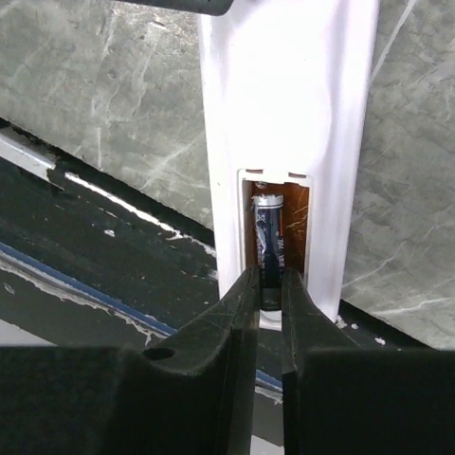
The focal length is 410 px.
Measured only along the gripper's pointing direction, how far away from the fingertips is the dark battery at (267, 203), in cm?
0.9 centimeters
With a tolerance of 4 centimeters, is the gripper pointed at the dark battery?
yes
